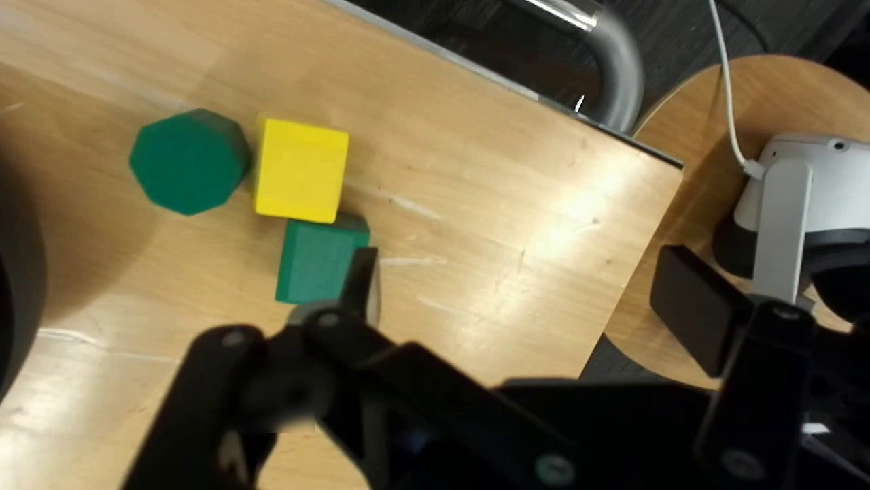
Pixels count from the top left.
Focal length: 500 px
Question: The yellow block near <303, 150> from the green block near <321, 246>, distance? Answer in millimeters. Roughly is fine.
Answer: 44 mm.

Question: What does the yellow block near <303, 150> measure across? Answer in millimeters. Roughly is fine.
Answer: 34 mm.

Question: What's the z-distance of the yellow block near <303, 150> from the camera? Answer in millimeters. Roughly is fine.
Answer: 204 mm.

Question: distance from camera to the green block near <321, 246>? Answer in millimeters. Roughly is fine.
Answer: 225 mm.

